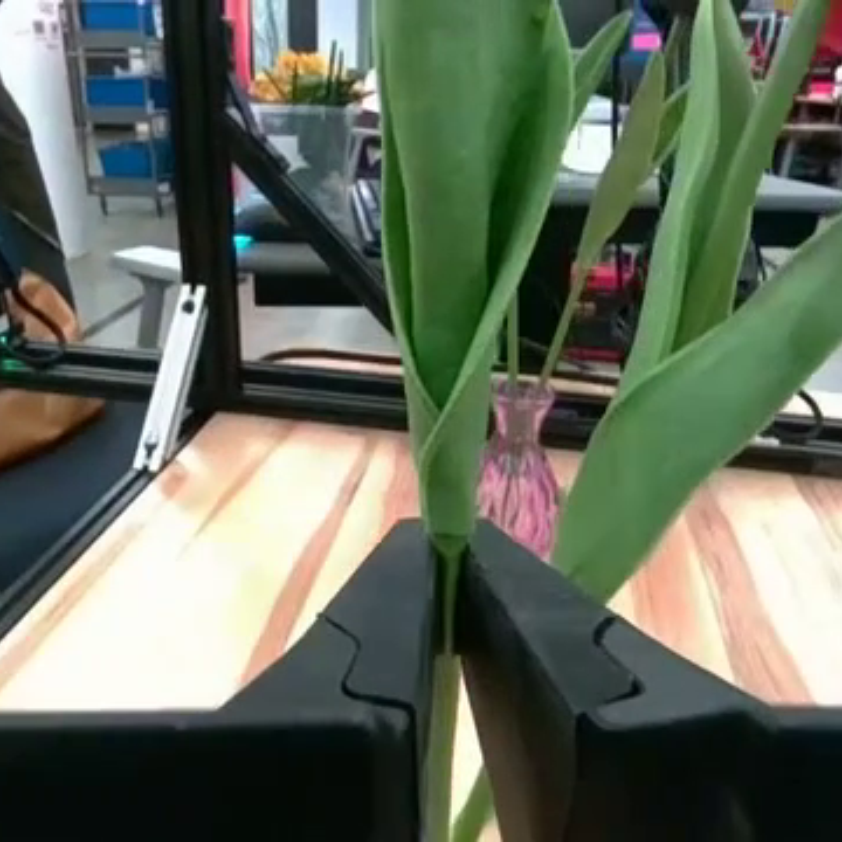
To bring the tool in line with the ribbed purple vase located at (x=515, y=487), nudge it right.
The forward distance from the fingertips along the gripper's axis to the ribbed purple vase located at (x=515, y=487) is 28.8 centimetres.
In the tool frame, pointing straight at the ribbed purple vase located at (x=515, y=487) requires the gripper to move down.
